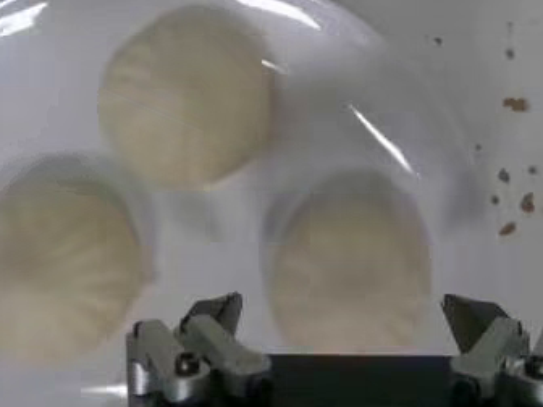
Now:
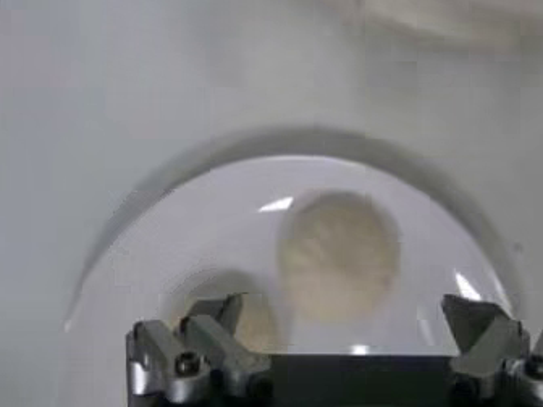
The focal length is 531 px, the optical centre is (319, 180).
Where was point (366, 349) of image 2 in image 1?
[255, 232]
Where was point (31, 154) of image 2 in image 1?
out of view
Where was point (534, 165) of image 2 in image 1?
out of view
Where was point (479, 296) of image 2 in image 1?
[389, 126]
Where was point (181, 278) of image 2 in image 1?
out of view
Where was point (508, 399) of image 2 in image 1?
on the gripper
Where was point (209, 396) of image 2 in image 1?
on the gripper
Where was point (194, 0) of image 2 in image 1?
out of view
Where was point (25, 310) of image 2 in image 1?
out of view
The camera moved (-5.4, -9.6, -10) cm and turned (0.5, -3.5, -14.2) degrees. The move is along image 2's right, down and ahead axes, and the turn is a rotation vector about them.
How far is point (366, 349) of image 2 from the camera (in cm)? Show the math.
Match in image 1: (255, 232)
Lens distortion: small
With the camera's turn undone = (255, 232) rotated by (-0.5, 3.5, 14.2) degrees = (276, 223)
Parallax in y = 223 - 349 = -126 px
Pixels from centre = 223 - 180 = 43 px
Depth = (focal length * move down - pixels from centre * move ahead) / parallax = (531 * (-9.6) - 43 * (-10)) / (-126) = (-5097.6 - (-430)) / (-126) = -4667.6 / (-126) = 37.0 cm
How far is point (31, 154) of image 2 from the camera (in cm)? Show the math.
Match in image 1: out of view, so can't triangulate
Depth ~ 36.3 cm
